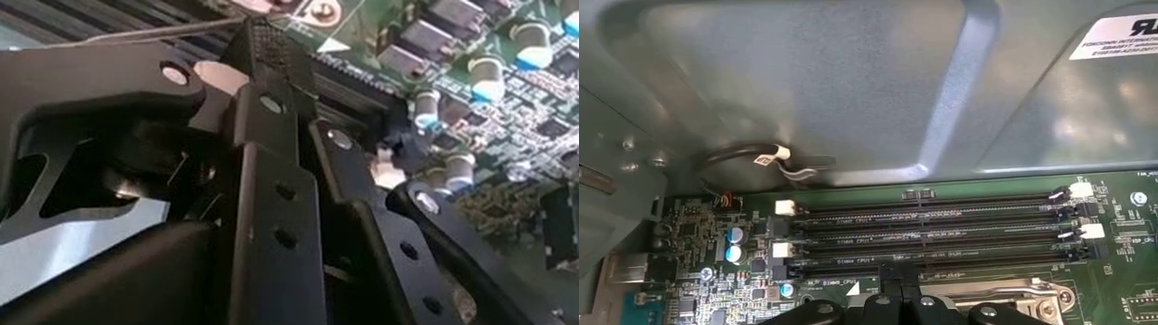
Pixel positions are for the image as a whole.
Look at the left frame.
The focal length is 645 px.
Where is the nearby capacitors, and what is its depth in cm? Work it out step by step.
Position in the image: (536, 42)
Opposite edges: (531, 22), (531, 68)
Size in the image = 68 - 22 = 46 px
Physical size ≈ 1.1 cm
Depth = focal length · physical size / size in the image = 645 · 1.1 / 46 = 15.4 cm
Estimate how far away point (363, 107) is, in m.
0.179
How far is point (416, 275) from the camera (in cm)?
8.8
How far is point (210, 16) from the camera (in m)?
0.169
